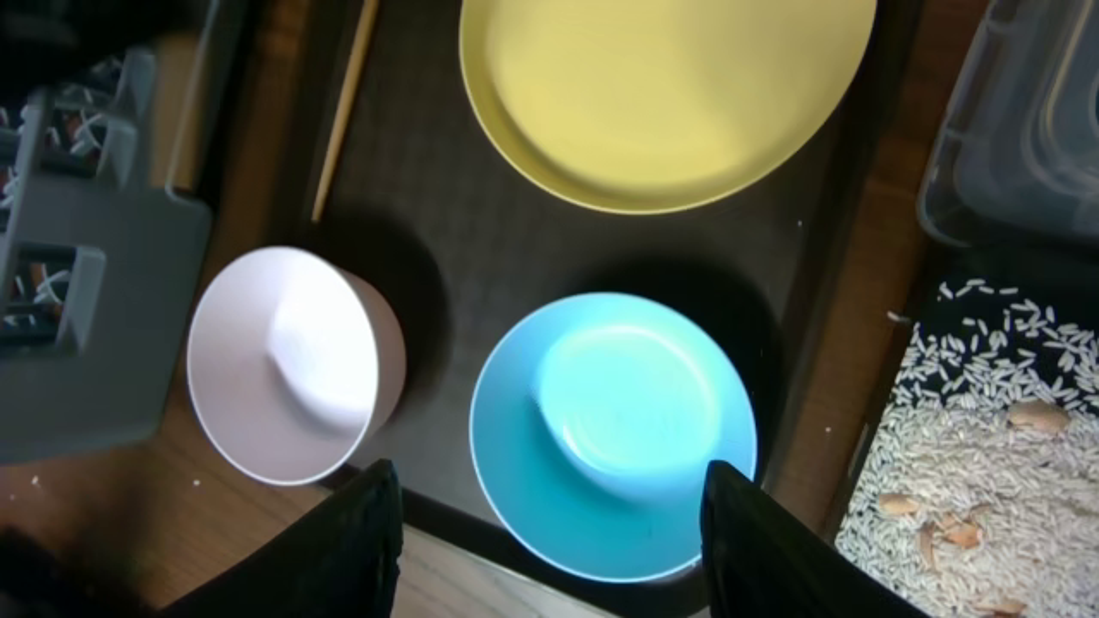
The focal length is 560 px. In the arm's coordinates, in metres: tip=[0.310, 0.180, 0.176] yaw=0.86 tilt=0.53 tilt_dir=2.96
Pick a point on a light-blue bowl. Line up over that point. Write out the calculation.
Light-blue bowl: pixel (612, 404)
Where the gripper would land: (652, 389)
Gap right in the picture ≈ -0.019 m
Gap up in the picture ≈ -0.007 m
Picture right, in the arm's axes = (cos(yaw), sin(yaw)) = (cos(0.86), sin(0.86)) = (0.652, 0.758)
Picture up, in the arm's axes = (-sin(yaw), cos(yaw)) = (-0.758, 0.652)
Move = gap right · picture right + gap up · picture up = -0.019 · (0.652, 0.758) + (-0.007) · (-0.758, 0.652) = (-0.007, -0.019) m
Target = tip + move = (0.310, 0.180) + (-0.007, -0.019) = (0.303, 0.161) m
Length of the move = √((-0.007)² + (-0.019)²) = 0.02025 m
Lined up before the move (within 0.02 m)? 0.02025 ≥ 0.02, so no
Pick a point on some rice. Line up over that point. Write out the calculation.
Rice: pixel (948, 457)
Where the gripper would land: (652, 389)
Gap right in the picture ≈ 0.123 m
Gap up in the picture ≈ -0.025 m
Picture right, in the arm's axes = (cos(yaw), sin(yaw)) = (cos(0.86), sin(0.86)) = (0.652, 0.758)
Picture up, in the arm's axes = (-sin(yaw), cos(yaw)) = (-0.758, 0.652)
Move = gap right · picture right + gap up · picture up = 0.123 · (0.652, 0.758) + (-0.025) · (-0.758, 0.652) = (0.099, 0.077) m
Target = tip + move = (0.310, 0.180) + (0.099, 0.077) = (0.409, 0.257) m
Length of the move = √(0.099² + 0.077²) = 0.125 m
Lined up before the move (within 0.02 m)? 0.125 ≥ 0.02, so no
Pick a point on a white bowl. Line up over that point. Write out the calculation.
White bowl: pixel (296, 344)
Where the gripper would land: (652, 389)
Gap right in the picture ≈ -0.207 m
Gap up in the picture ≈ 0.018 m
Picture right, in the arm's axes = (cos(yaw), sin(yaw)) = (cos(0.86), sin(0.86)) = (0.652, 0.758)
Picture up, in the arm's axes = (-sin(yaw), cos(yaw)) = (-0.758, 0.652)
Move = gap right · picture right + gap up · picture up = -0.207 · (0.652, 0.758) + 0.018 · (-0.758, 0.652) = (-0.149, -0.145) m
Target = tip + move = (0.310, 0.180) + (-0.149, -0.145) = (0.161, 0.035) m
Length of the move = √((-0.149)² + (-0.145)²) = 0.208 m
Lined up before the move (within 0.02 m)? 0.208 ≥ 0.02, so no
